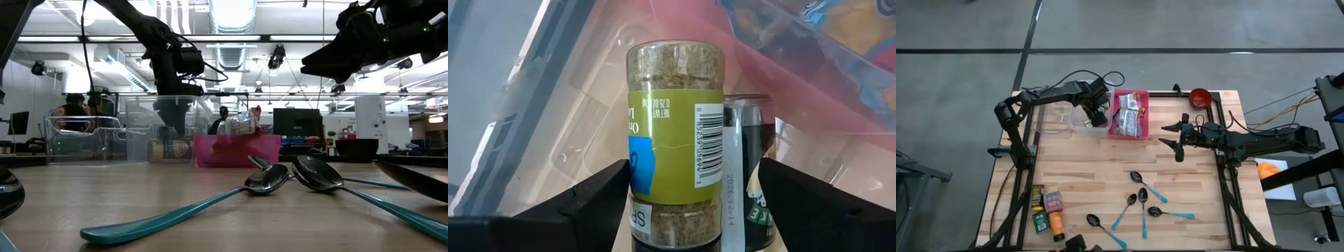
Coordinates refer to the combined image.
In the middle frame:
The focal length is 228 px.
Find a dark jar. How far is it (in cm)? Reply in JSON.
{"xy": [756, 168], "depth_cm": 10.9}
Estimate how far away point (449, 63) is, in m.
0.20
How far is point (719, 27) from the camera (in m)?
0.17
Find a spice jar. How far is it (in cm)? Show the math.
Pixel: (674, 126)
Opposite edges: (628, 146), (722, 146)
Span in pixels = 722 − 628 = 94 px
Actual span ≈ 3.9 cm
Distance from the camera = focal length × actual span ÷ span in pixels = 228 × 3.9 ÷ 94 = 9.5 cm
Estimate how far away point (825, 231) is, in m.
0.07
